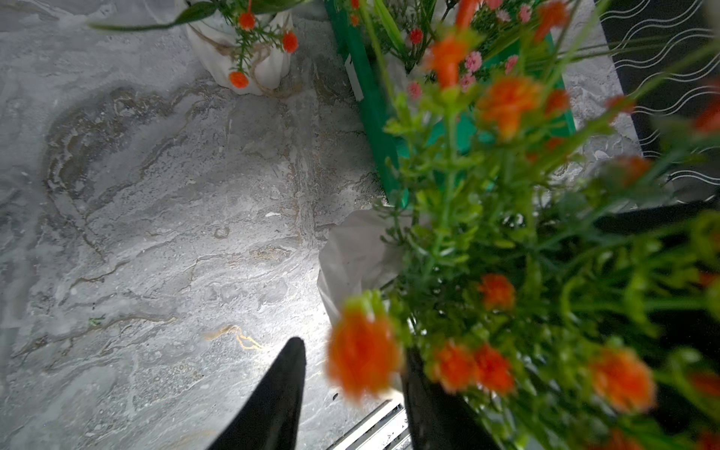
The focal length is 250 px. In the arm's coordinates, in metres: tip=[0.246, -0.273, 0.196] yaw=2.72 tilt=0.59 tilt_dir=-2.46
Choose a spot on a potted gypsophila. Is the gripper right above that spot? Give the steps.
Potted gypsophila: at (243, 39)
Spot straight below the gripper: (304, 272)
Offset right in the picture ≈ -0.052 m
Offset up in the picture ≈ 0.168 m
Picture right, in the arm's axes = (cos(yaw), sin(yaw)) = (cos(2.72), sin(2.72)) = (-0.912, 0.409)
Picture up, in the arm's axes = (-sin(yaw), cos(yaw)) = (-0.409, -0.912)
Move = offset right · picture right + offset up · picture up = -0.052 · (-0.912, 0.409) + 0.168 · (-0.409, -0.912) = (-0.021, -0.174) m
New position = tip + move = (0.246, -0.273) + (-0.021, -0.174) = (0.225, -0.447) m
Length of the move = √((-0.021)² + (-0.174)²) = 0.175 m
Lined up (within 0.02 m)? 0.175 ≥ 0.02, so no
